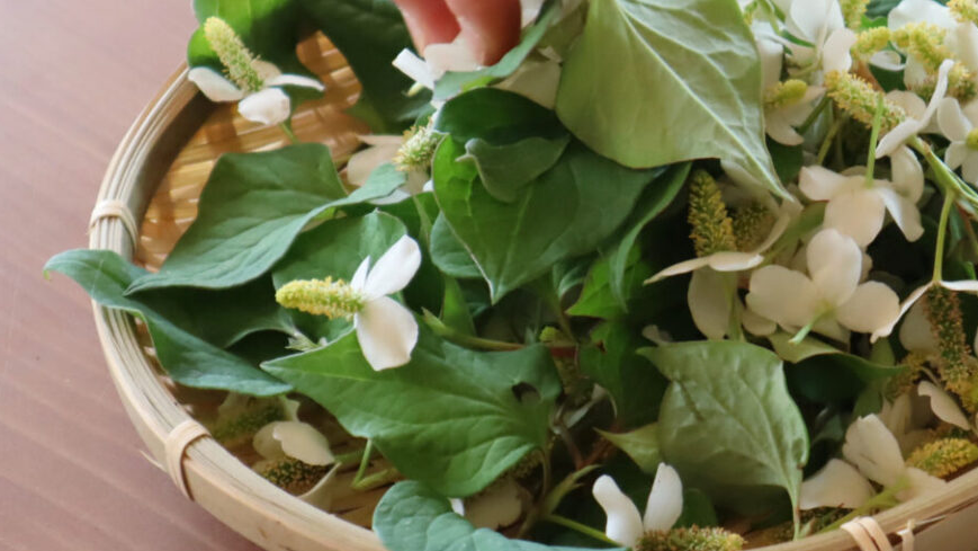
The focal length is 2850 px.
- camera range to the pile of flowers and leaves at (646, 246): 0.526 m
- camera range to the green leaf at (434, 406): 0.501 m
